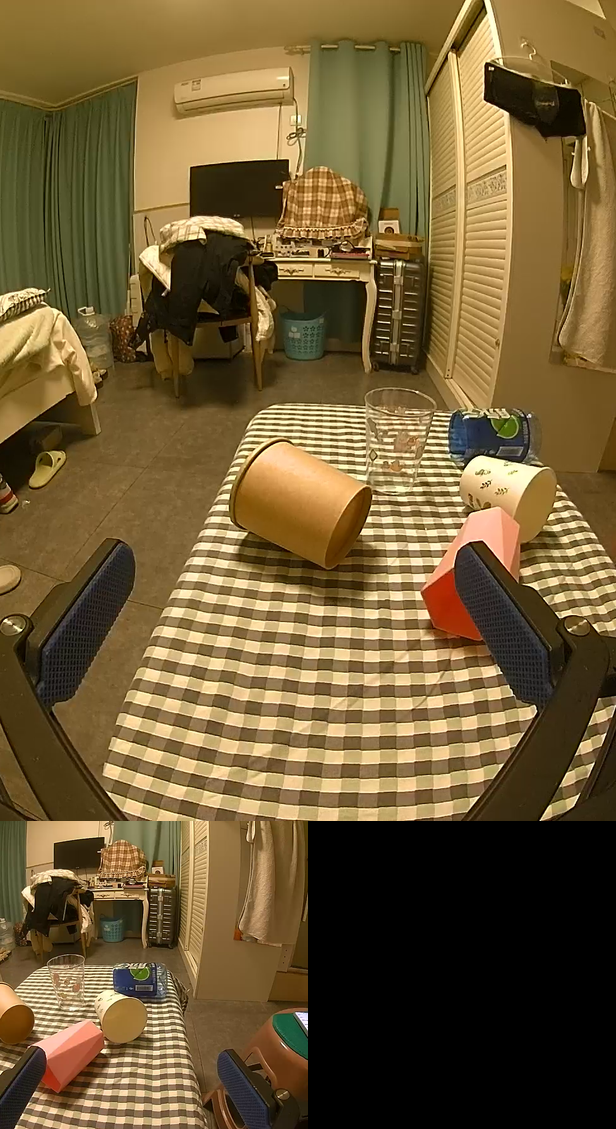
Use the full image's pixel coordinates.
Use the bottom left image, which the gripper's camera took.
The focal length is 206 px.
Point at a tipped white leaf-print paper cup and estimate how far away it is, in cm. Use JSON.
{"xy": [120, 1015], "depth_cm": 28.5}
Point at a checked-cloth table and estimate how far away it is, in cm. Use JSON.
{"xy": [119, 1099], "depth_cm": 21.6}
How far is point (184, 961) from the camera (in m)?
1.930
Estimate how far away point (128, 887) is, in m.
2.064
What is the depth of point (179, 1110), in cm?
19.9
